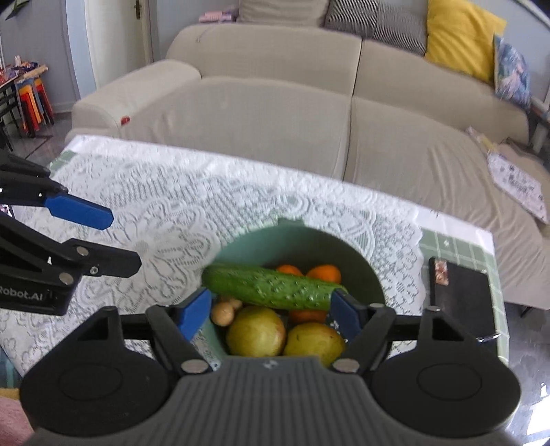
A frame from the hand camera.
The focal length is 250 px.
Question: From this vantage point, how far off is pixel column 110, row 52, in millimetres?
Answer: 1736 millimetres.

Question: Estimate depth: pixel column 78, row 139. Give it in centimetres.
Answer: 63.4 centimetres.

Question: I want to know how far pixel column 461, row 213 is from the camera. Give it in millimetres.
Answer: 505 millimetres.

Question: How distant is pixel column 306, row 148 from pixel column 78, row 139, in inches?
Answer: 28.7 inches.

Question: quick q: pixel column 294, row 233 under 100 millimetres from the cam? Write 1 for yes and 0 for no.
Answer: 0

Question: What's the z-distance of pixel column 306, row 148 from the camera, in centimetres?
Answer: 61.4 centimetres.

